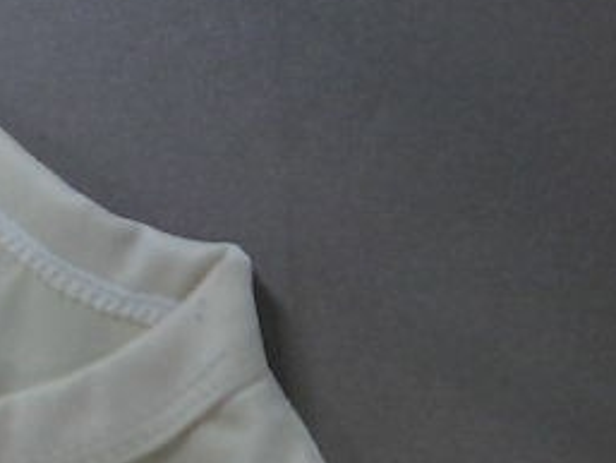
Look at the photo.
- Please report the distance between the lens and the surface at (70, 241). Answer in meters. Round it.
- Around 0.19 m.
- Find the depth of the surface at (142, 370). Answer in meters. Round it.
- Roughly 0.17 m from the viewpoint.
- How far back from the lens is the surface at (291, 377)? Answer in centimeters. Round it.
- Approximately 18 cm.
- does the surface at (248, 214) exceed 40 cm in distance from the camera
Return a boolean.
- False
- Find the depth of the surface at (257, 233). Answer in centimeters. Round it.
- About 19 cm.
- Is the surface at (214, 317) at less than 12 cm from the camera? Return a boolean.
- False
